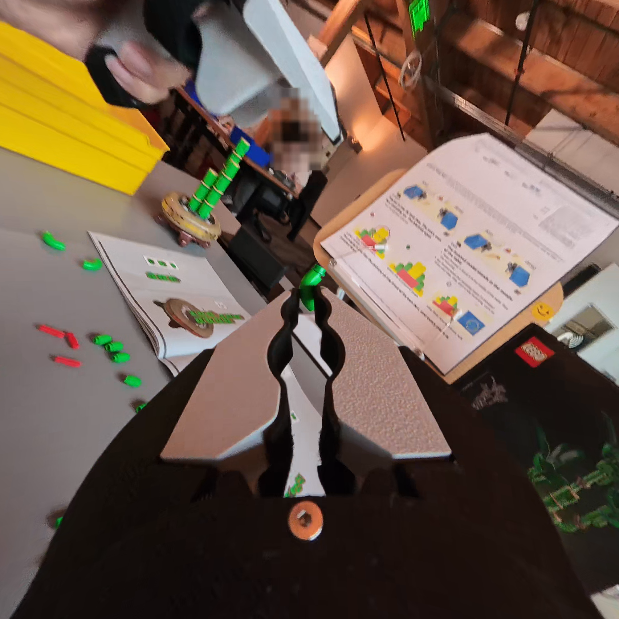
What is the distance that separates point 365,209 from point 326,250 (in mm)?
104

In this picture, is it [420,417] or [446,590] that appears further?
[420,417]

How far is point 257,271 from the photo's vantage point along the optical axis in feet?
1.961

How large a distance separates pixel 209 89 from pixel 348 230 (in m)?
0.370

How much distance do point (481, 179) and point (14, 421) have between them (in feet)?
2.041

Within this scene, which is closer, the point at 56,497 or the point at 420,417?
the point at 420,417

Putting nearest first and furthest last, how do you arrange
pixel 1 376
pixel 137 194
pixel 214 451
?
pixel 214 451 → pixel 1 376 → pixel 137 194

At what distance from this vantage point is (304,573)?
4.3 cm

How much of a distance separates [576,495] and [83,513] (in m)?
0.360

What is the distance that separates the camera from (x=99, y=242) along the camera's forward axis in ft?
1.146

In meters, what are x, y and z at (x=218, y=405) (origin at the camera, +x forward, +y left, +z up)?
(0.075, 0.023, -0.025)

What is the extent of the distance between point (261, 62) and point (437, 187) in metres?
0.425

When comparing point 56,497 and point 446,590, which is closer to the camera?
point 446,590

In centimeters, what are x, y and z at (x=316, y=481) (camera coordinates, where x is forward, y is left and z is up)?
(30.1, -0.7, -18.0)

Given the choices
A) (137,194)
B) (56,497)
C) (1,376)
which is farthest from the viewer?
(137,194)

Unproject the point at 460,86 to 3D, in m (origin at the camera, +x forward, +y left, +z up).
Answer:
(4.745, -2.413, 3.560)

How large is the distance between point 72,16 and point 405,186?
453mm

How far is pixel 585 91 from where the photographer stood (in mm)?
3111

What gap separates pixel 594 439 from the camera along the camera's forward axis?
0.255 metres

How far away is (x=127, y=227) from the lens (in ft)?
1.362

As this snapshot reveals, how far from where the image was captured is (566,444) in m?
0.265

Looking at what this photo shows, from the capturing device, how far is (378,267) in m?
0.475

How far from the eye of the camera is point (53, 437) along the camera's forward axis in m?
0.183
